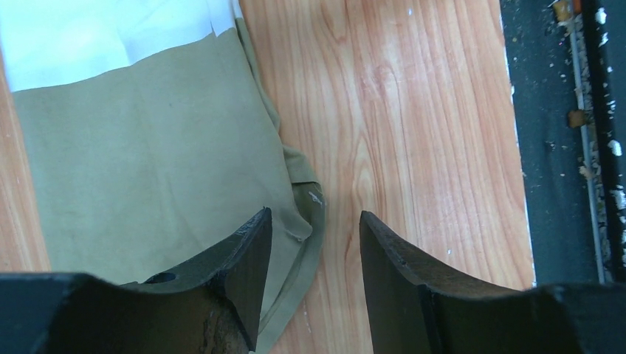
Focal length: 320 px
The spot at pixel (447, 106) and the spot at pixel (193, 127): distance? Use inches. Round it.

5 in.

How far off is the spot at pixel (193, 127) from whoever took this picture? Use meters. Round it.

0.18 m.

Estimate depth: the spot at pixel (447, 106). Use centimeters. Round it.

15 cm.

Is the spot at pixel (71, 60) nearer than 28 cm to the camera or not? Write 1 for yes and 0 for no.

1

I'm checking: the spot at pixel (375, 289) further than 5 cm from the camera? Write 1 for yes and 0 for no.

1

